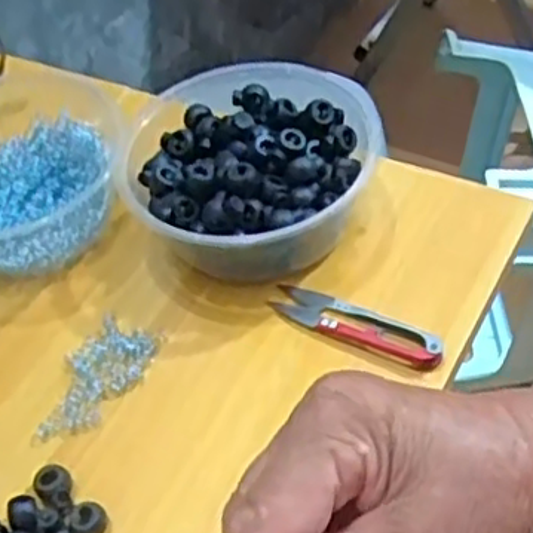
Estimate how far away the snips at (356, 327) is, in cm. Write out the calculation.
Edge pixels: (272, 301), (439, 363)
Real size ≈ 9.4 cm
Size in the image = √((439 − 272)² + (363 − 301)²) = 178 px
Focal length ≈ 860 px
Depth = focal length × real size ÷ size in the image = 860 × 9.4 ÷ 178 = 45.4 cm
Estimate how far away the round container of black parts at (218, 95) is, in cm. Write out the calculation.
Edge pixels: (123, 153), (387, 151)
Real size ≈ 15.0 cm
Size in the image = √((387 − 123)² + (153 − 151)²) = 264 px
Depth = focal length × real size ÷ size in the image = 860 × 15.0 ÷ 264 = 48.9 cm
